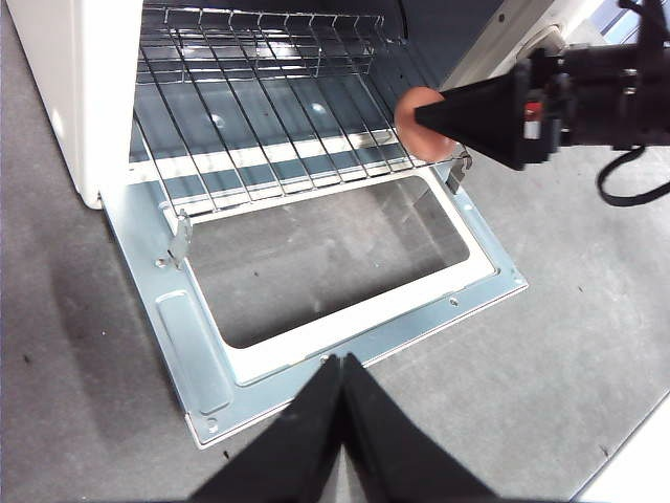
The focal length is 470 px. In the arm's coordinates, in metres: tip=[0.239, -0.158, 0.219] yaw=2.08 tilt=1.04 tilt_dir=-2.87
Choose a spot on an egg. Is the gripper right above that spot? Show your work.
Egg: pixel (415, 105)
Spot straight below the gripper: (216, 500)
Error right in the image: about 0.086 m
Error up in the image: about 0.245 m
Image right, in the arm's axes = (cos(yaw), sin(yaw)) = (cos(2.08), sin(2.08)) = (-0.487, 0.873)
Image up, in the arm's axes = (-sin(yaw), cos(yaw)) = (-0.873, -0.487)
Move = error right * image right + error up * image up = 0.086 * (-0.487, 0.873) + 0.245 * (-0.873, -0.487) = (-0.256, -0.044) m
New position = tip + move = (0.239, -0.158) + (-0.256, -0.044) = (-0.017, -0.202) m
Distance to move = sqrt((-0.256)^2 + (-0.044)^2) = 0.260 m
Lined up (within 0.02 m)? 0.260 >= 0.02, so no
